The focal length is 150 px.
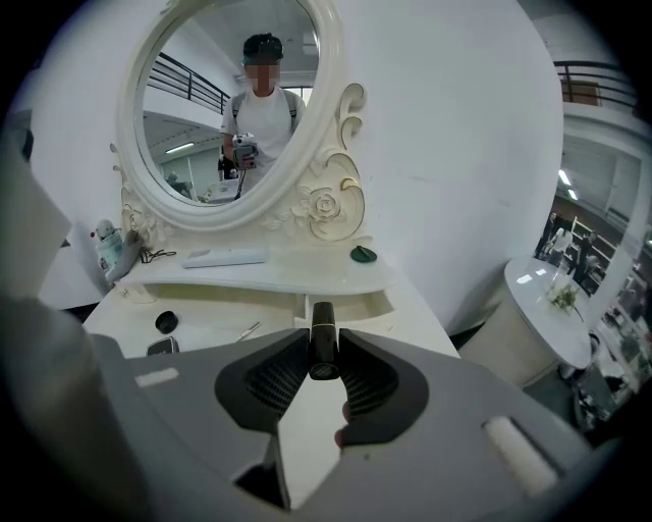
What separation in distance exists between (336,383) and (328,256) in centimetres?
22.7

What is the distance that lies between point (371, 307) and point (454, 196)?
38.0 centimetres

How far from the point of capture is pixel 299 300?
0.961ft

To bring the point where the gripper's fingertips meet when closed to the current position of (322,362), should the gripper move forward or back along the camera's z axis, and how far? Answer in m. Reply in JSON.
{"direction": "back", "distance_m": 0.019}

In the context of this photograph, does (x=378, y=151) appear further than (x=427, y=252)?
No

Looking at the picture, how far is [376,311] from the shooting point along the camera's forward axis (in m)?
0.27

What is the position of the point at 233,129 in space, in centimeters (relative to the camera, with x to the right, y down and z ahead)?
(-18.8, -26.0, 23.5)

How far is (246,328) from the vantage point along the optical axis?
0.852ft

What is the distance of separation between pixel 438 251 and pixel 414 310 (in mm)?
246

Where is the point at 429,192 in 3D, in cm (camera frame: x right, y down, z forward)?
(26.2, -16.2, 32.7)

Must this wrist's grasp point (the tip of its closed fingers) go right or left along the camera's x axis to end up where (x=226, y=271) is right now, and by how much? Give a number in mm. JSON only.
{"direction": "left", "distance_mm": 177}

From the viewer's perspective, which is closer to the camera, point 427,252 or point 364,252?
point 364,252

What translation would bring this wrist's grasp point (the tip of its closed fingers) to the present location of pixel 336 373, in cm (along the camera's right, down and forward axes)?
(1.5, 2.5, -1.9)

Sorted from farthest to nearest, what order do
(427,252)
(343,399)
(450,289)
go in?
(450,289) > (427,252) > (343,399)

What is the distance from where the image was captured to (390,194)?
0.33 m

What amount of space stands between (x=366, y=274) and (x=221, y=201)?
35.1 centimetres

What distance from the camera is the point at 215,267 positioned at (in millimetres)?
266

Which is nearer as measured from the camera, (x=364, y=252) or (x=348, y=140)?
(x=348, y=140)

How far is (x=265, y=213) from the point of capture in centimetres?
29.6

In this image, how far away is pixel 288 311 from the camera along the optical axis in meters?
0.30

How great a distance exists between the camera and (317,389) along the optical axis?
180 millimetres

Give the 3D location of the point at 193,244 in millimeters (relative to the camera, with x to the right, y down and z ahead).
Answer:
(-325, -30, 311)

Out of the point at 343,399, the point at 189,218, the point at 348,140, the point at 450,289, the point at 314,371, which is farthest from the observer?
the point at 450,289

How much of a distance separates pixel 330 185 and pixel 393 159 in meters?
0.15

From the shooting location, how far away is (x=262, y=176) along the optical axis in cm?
28.7

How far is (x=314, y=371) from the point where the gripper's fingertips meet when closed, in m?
0.03

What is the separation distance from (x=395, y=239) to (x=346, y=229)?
15.6cm
